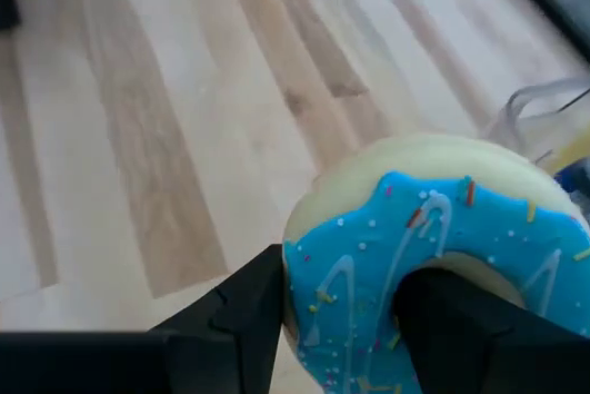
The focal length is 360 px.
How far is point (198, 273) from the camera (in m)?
0.22
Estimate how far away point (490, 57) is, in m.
0.41
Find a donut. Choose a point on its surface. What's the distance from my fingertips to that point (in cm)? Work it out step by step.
Where the fingertips would meet: at (340, 260), depth ≈ 10.9 cm
Donut: at (436, 200), depth ≈ 7.5 cm
Ahead = object depth - fingertip depth = 7.5 - 10.9 = -3.4 cm
Right of the fingertips ≈ 1.7 cm
Down from the fingertips ≈ -1.8 cm
Straight-line distance = √(ahead² + right² + down²) = √((-3.4)² + 1.7² + (-1.8)²) = 4.2 cm
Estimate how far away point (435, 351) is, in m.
0.08
